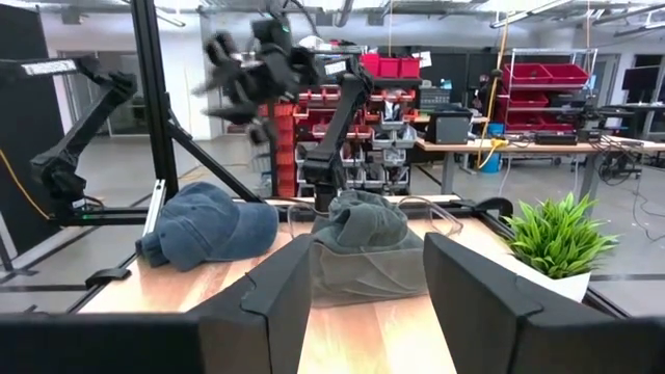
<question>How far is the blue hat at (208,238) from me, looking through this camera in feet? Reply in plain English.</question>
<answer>Estimated at 1.9 ft.</answer>
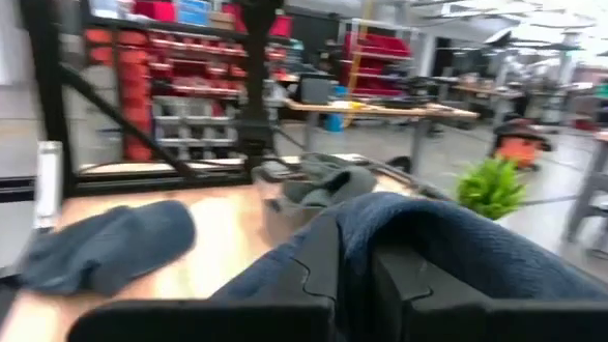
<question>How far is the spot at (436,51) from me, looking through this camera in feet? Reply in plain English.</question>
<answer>Estimated at 17.2 ft.</answer>
